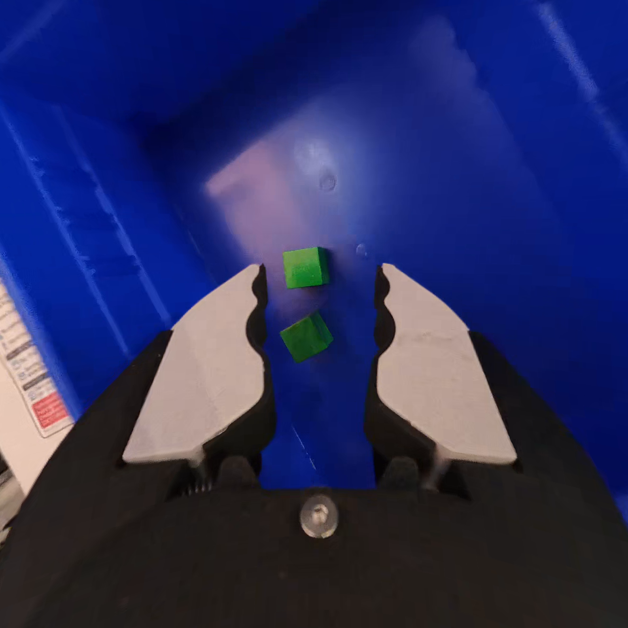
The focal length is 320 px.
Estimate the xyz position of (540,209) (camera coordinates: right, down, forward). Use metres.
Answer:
(0.115, -0.054, 0.154)

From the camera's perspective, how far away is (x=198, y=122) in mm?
191

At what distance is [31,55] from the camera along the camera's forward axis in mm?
131

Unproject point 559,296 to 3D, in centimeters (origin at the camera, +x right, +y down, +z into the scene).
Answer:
(12.6, -1.0, 15.9)

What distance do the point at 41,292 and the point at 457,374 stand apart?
0.453ft

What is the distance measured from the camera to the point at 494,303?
6.57 inches

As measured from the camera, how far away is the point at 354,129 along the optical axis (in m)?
0.17

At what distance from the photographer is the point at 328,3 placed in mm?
163

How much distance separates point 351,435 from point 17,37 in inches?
9.60

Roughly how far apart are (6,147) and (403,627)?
7.42 inches

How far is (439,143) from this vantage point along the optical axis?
161mm

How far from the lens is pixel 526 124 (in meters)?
0.14

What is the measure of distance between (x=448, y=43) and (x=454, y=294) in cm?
13.0

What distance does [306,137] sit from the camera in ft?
0.58

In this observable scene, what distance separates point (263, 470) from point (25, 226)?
0.485 ft

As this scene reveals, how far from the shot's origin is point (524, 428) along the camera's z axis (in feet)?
0.22

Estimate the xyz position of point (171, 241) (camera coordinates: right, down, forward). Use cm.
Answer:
(-8.3, -4.3, 18.6)

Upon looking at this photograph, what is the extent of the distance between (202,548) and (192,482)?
20 mm
